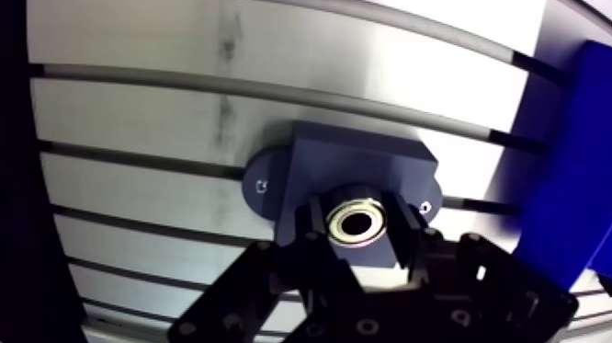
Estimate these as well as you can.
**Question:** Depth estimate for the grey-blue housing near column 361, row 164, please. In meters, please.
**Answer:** The distance from the camera to the grey-blue housing near column 361, row 164 is 0.171 m.

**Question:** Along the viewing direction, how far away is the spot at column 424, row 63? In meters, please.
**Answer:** The spot at column 424, row 63 appears at a camera distance of 0.170 m.

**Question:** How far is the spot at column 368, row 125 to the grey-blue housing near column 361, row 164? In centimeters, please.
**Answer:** Between the spot at column 368, row 125 and the grey-blue housing near column 361, row 164, the distance is 2.7 cm.

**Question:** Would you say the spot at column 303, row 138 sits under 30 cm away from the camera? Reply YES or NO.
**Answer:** YES

